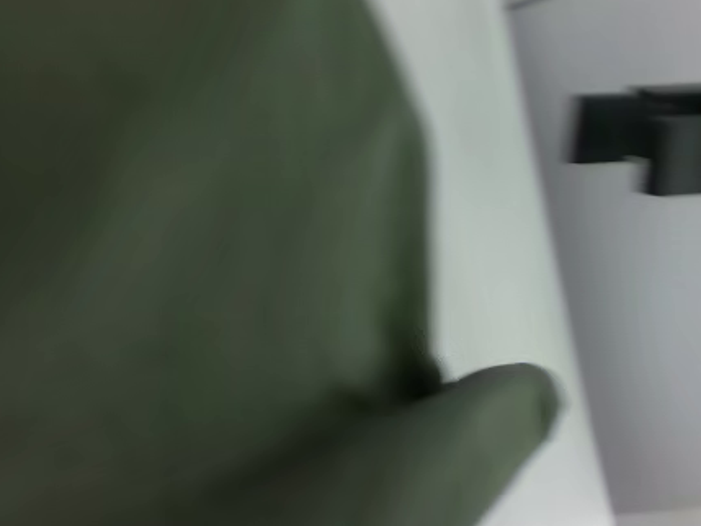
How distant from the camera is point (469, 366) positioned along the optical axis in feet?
1.608

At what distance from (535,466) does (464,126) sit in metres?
0.195

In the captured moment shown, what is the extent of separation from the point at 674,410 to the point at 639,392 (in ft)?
0.083

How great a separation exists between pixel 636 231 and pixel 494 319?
0.621ft

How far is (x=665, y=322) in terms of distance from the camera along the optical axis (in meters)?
0.683

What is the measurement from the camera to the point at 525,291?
0.609 meters

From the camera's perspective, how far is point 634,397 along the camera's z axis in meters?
0.701

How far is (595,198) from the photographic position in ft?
2.259

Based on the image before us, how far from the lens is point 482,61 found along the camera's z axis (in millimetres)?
618

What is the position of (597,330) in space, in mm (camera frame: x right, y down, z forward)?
(174, 48, 703)

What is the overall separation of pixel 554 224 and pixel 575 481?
0.600 feet

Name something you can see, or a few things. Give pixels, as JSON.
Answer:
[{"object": "shirt", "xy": [80, 303]}]

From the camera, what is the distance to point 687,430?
692mm

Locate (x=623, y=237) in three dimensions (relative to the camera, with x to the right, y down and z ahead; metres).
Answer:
(0.187, -0.017, 0.685)

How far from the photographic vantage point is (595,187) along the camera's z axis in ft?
2.254
